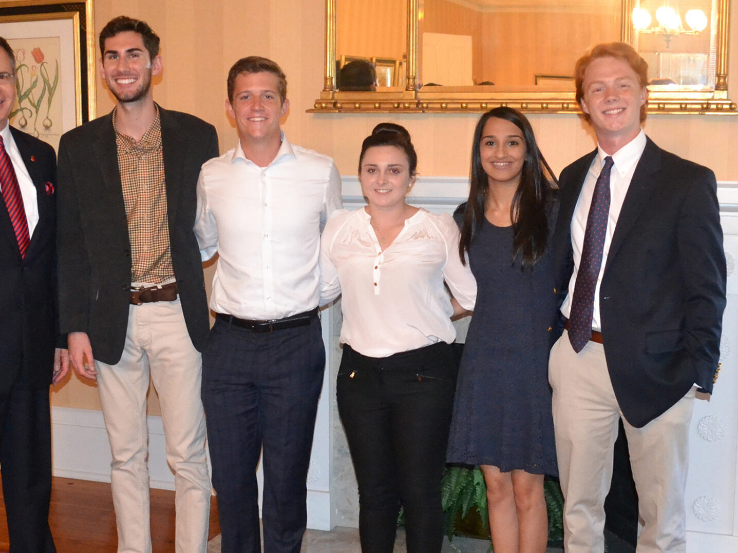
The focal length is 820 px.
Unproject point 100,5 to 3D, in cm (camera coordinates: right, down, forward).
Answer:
(-120, -121, 360)

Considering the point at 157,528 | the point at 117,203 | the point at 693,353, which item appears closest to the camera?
the point at 693,353

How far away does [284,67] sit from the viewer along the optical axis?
11.1ft

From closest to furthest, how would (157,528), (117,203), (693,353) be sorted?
1. (693,353)
2. (117,203)
3. (157,528)

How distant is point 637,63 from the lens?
2.33 metres

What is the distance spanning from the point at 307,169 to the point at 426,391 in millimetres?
790

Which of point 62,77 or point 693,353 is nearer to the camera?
point 693,353

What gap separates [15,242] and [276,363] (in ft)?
2.90

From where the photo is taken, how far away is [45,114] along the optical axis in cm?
374

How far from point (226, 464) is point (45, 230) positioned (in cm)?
94

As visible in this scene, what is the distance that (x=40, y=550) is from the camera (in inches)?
104

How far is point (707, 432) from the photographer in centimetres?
299

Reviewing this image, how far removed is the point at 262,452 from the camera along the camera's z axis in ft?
9.16

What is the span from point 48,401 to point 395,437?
1155 millimetres

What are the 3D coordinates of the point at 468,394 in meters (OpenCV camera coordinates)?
(0.30, 0.36, 2.49)

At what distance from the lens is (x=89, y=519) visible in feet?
11.3

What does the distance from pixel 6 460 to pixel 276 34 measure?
195 cm

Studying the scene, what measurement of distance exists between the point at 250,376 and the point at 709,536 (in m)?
1.81

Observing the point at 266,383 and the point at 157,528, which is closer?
the point at 266,383

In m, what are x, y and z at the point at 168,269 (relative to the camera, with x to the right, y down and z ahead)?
(-0.66, -0.02, 2.64)

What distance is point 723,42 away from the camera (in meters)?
2.92

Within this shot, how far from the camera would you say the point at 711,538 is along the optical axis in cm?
304

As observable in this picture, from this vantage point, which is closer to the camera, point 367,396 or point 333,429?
point 367,396
